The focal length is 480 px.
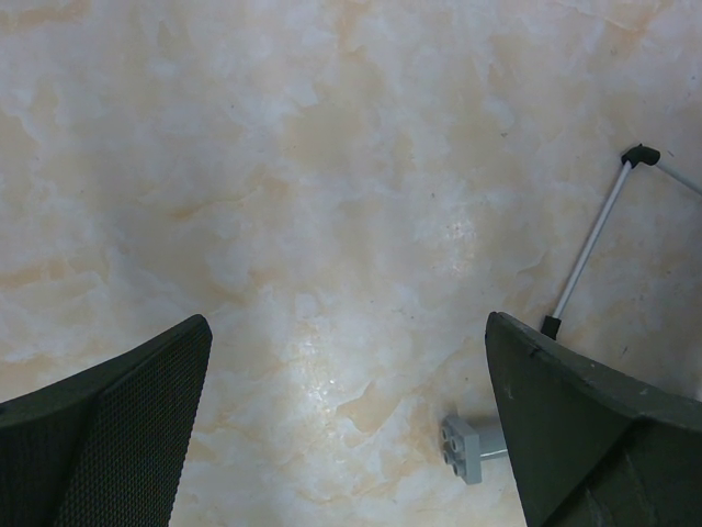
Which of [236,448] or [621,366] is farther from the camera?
[621,366]

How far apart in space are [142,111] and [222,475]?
8.89 inches

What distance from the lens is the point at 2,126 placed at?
0.860ft

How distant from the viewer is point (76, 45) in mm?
267

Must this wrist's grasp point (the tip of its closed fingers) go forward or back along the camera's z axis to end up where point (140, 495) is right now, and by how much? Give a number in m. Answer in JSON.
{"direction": "back", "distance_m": 0.051}

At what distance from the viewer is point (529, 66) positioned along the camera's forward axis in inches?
12.42

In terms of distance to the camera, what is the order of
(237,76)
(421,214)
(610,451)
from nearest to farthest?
(610,451) < (237,76) < (421,214)

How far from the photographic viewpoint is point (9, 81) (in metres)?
0.262

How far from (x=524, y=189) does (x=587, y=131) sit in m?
0.062

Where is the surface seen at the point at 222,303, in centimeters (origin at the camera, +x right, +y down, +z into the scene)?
(-7.9, 2.4, 28.8)

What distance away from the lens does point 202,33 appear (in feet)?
0.914

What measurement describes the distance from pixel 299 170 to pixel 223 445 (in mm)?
176

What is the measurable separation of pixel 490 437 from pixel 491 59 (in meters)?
0.251

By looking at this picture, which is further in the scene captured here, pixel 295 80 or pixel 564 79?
pixel 564 79

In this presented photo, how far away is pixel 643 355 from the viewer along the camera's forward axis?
34.2cm

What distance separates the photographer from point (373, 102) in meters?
0.298

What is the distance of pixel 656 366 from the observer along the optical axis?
344 mm

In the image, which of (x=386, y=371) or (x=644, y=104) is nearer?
(x=386, y=371)

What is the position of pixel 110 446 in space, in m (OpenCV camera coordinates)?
(-0.044, 0.033, 0.086)

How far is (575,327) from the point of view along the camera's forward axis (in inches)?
13.04

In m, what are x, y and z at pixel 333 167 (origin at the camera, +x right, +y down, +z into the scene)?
(-0.011, -0.060, 0.296)

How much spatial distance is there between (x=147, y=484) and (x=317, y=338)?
20.0 cm

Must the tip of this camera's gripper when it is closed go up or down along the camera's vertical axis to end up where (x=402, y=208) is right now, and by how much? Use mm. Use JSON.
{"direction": "up", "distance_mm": 55}

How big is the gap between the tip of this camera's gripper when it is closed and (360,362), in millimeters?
163

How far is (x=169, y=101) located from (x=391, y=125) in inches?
5.30

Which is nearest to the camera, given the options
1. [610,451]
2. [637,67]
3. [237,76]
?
[610,451]

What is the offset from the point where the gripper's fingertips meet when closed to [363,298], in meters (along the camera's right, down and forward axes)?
(0.009, 0.003, 0.154)
